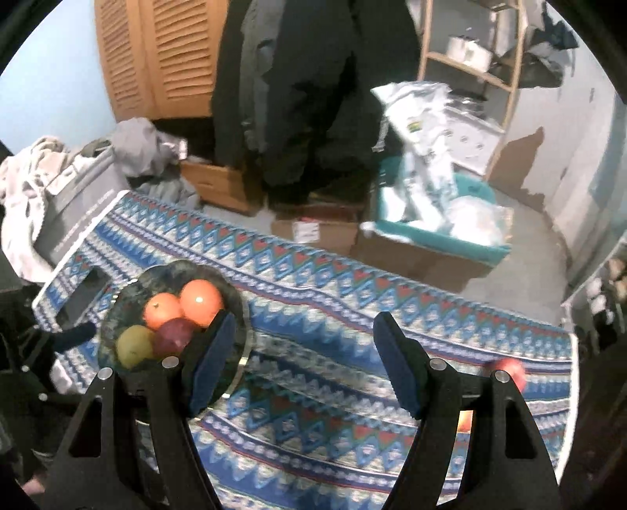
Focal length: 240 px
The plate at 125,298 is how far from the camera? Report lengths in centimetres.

Somewhere near 30.8 centimetres.

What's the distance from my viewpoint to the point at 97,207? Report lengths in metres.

That's 0.447 metres.

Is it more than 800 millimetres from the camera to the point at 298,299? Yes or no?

no

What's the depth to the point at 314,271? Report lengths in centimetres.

Close to 35.5 centimetres.

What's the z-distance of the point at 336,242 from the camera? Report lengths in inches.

29.6 inches.

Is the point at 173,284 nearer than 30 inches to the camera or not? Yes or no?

yes

